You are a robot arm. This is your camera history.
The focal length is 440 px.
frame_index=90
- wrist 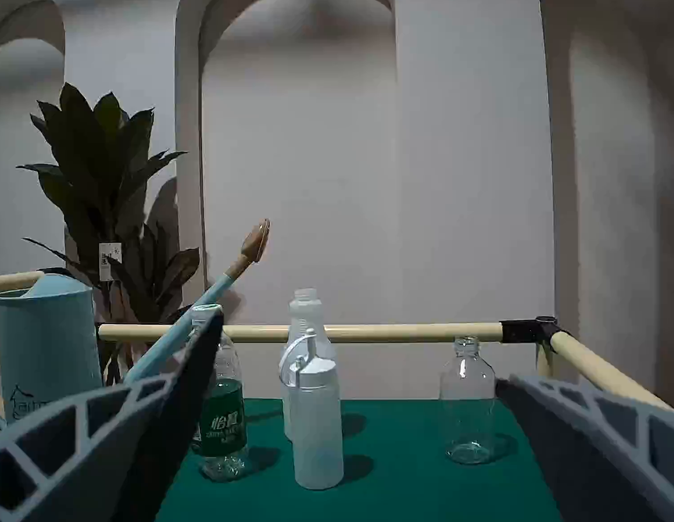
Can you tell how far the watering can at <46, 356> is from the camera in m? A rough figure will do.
Approx. 0.4 m.
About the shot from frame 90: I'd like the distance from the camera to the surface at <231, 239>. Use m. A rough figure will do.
Approx. 1.7 m.
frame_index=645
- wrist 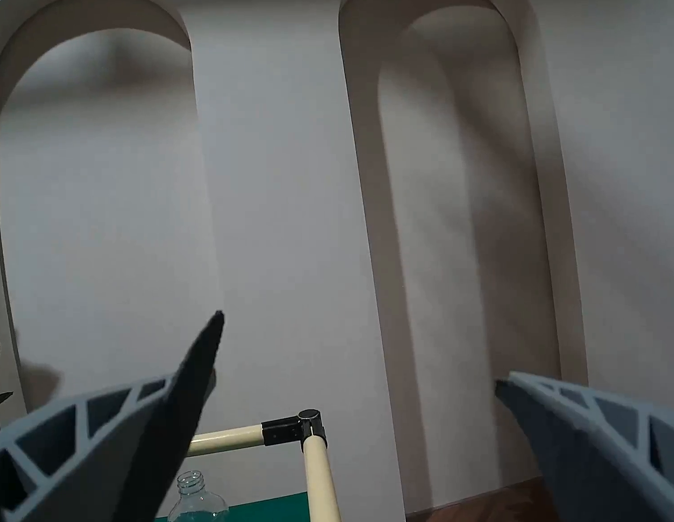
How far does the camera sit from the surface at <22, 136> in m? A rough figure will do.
Approx. 1.5 m.
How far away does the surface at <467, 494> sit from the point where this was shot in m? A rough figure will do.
Approx. 1.7 m.
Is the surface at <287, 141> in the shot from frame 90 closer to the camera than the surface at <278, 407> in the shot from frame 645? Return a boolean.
False
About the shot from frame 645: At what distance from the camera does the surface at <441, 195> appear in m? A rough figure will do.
Approx. 1.7 m.
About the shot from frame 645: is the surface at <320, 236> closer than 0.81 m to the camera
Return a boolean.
False
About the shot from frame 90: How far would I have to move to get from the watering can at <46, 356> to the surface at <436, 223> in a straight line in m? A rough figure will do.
Approx. 1.2 m.
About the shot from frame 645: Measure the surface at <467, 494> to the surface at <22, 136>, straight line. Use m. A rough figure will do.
Approx. 2.2 m.
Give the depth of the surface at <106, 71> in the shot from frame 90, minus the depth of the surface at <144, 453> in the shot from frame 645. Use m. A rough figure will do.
1.5 m.
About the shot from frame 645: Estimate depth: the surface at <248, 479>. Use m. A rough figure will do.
Approx. 1.5 m.
